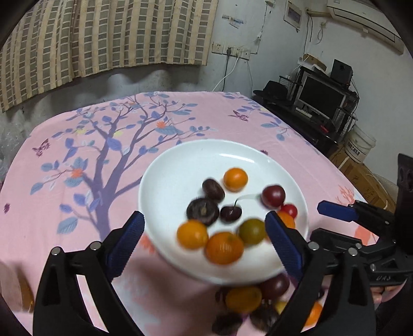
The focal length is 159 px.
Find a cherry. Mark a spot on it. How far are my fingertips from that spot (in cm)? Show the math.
Where the fingertips would meet: pixel (204, 211), depth ≈ 13.1 cm
Cherry: pixel (230, 213), depth ≈ 19.7 cm
Ahead = object depth − fingertip depth = 19.7 − 13.1 = 6.6 cm
Right of the fingertips ≈ 3.4 cm
Down from the fingertips ≈ 2.1 cm
Total distance = √(ahead² + right² + down²) = √(6.6² + 3.4² + 2.1²) = 7.7 cm
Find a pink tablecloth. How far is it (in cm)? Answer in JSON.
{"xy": [77, 181], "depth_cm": 21.9}
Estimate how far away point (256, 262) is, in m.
0.17
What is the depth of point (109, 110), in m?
0.41
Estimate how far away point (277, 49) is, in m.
1.00
